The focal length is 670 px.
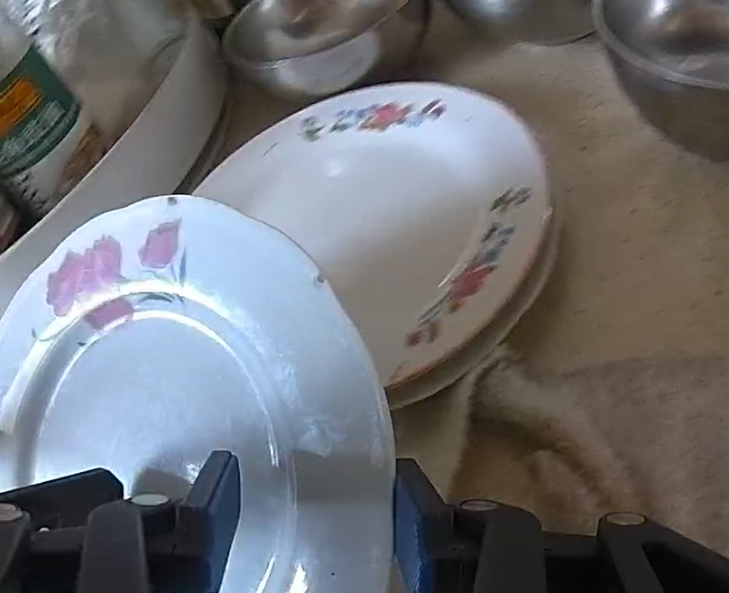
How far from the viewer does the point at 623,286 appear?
0.768 feet

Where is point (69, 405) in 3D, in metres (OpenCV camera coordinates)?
(-0.092, 0.034, 0.195)

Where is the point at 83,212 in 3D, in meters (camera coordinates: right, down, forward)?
(-0.139, -0.042, 0.311)

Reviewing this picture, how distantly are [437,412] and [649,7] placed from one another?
0.643 ft

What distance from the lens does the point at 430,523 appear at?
0.098 metres

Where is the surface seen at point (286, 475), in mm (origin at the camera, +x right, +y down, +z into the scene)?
(-17, 40, 147)

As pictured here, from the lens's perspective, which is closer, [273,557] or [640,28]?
[273,557]

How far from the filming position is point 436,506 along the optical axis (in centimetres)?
10.4

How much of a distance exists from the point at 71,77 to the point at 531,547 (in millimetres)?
360

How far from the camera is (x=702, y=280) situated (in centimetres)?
22.4

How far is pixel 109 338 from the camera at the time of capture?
0.621 ft

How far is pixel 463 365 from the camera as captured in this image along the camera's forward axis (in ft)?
0.708

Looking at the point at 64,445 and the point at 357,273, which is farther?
the point at 357,273

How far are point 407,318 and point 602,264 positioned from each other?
0.078 metres

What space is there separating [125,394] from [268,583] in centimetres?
7.4

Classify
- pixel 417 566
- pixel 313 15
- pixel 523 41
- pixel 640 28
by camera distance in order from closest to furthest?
pixel 417 566 < pixel 640 28 < pixel 523 41 < pixel 313 15

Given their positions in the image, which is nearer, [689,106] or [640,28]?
[689,106]

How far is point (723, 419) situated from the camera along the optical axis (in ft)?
0.613

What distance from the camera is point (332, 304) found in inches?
5.78

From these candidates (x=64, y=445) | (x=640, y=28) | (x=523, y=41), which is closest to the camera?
(x=64, y=445)

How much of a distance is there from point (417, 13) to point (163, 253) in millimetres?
207

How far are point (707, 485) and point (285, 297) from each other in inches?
5.26

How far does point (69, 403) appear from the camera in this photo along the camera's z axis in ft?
0.639
